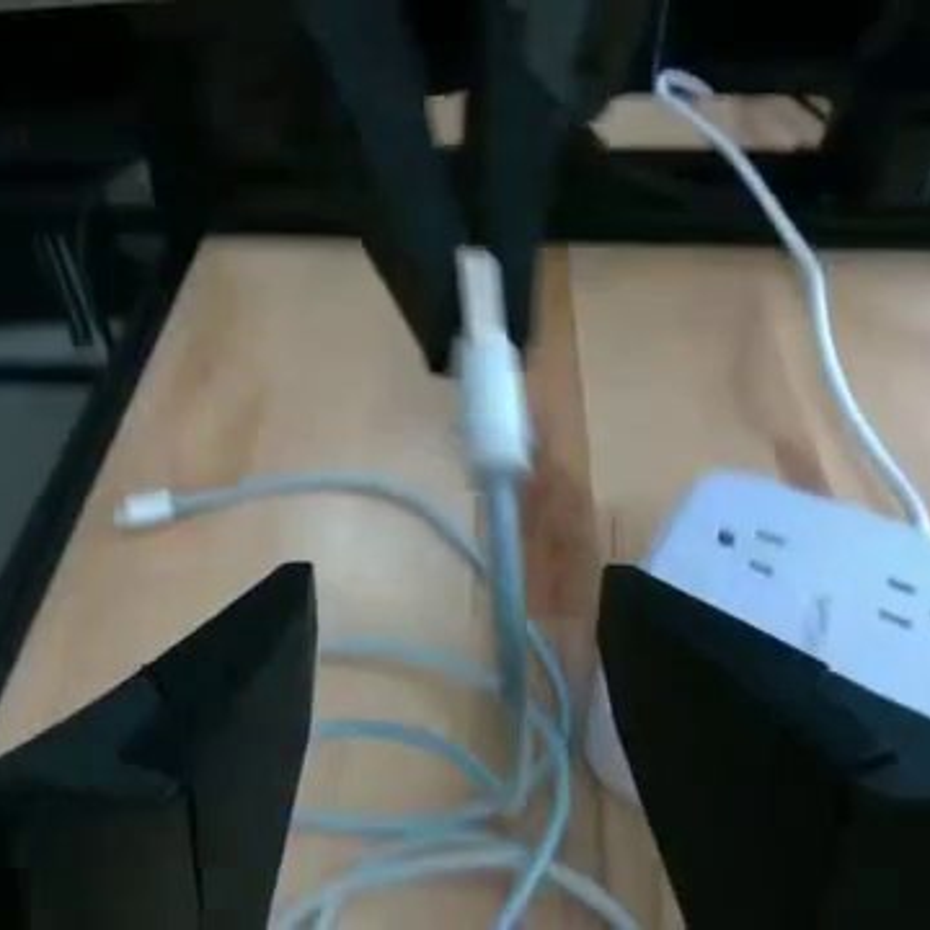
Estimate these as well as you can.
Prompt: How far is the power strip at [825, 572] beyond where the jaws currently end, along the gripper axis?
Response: In the gripper's forward direction, the gap from the tips to the power strip at [825, 572] measures 12.8cm.

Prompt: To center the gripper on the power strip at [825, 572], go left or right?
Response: The power strip at [825, 572] lies to the gripper's right.

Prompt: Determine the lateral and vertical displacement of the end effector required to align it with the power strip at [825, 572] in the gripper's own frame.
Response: The alignment correction needed for the power strip at [825, 572] in the gripper's frame is 11.7cm right and 6.5cm down.

